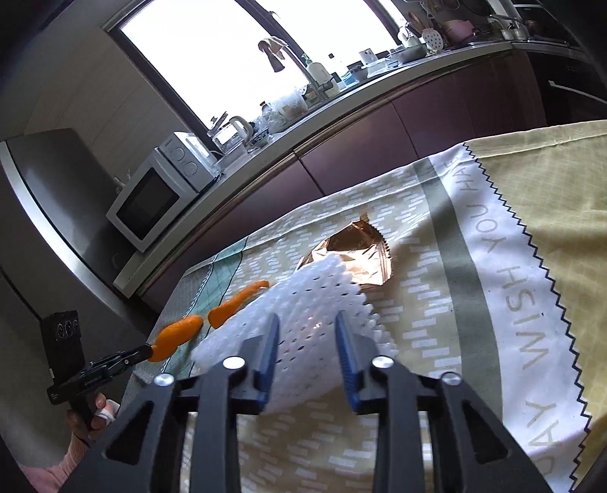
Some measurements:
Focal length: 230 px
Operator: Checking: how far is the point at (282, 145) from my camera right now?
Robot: 57.9 centimeters
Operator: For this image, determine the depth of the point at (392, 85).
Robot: 52.8 centimeters
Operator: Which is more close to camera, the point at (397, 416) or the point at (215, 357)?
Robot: The point at (397, 416)
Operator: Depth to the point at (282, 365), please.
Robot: 11.7 centimeters
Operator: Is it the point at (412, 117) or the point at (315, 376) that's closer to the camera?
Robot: The point at (315, 376)
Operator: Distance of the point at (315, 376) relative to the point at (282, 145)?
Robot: 60.5 centimeters
